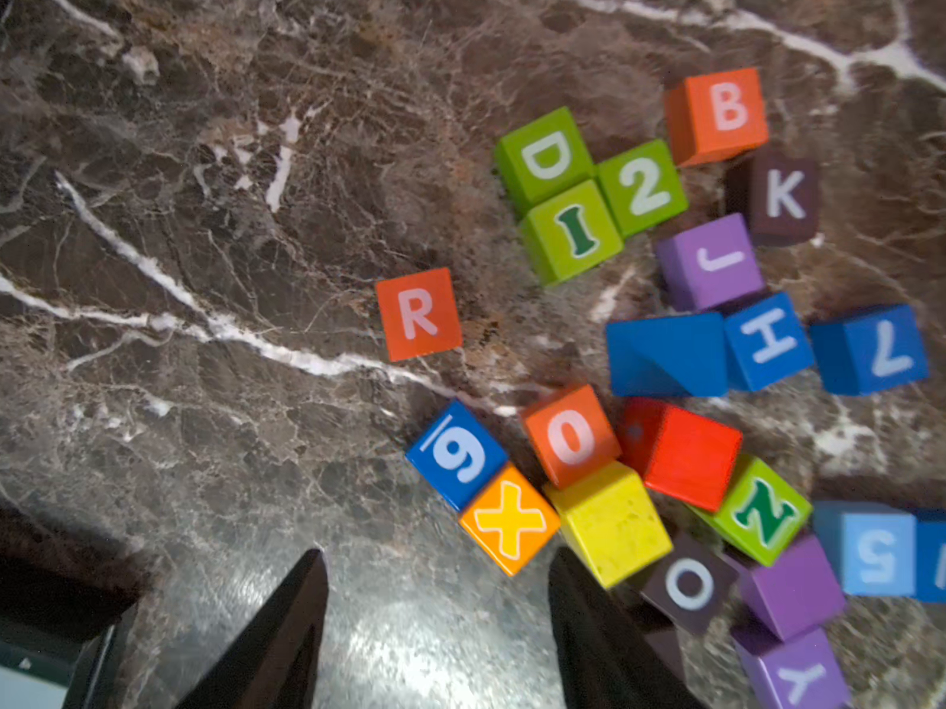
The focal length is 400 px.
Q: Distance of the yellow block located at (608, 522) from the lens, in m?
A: 0.140 m
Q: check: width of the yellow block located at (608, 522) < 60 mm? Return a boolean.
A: true
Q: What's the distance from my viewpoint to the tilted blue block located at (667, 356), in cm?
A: 15.5 cm
